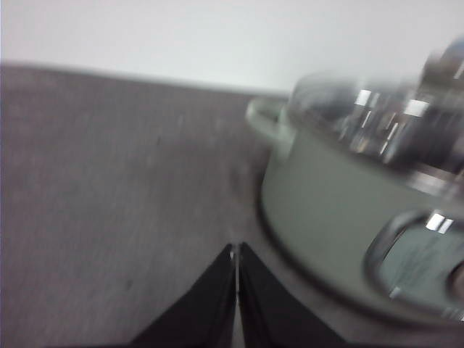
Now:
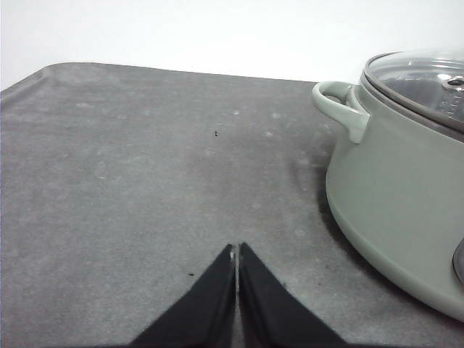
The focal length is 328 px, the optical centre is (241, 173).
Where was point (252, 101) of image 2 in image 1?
[196, 108]
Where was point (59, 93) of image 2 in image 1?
out of view
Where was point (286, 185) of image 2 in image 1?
[226, 191]
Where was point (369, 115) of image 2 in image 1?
[295, 133]
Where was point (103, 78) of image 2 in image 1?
[38, 79]
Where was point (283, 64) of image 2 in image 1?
[226, 72]
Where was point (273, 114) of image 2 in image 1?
[216, 122]
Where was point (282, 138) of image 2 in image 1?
[224, 146]
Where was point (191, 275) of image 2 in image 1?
[131, 283]
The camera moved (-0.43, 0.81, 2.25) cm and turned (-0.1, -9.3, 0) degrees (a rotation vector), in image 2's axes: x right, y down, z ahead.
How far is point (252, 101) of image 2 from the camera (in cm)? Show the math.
Match in image 1: (196, 108)
Lens distortion: small
With the camera's turn undone = (196, 108) rotated by (0.1, 9.3, 0) degrees = (250, 108)
Shift in y = 108 - 101 = 7 px, too small to triangulate
Estimated depth ≈ 59.9 cm
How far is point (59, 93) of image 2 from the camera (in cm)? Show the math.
Match in image 1: out of view, so can't triangulate
Estimated depth ≈ 55.1 cm
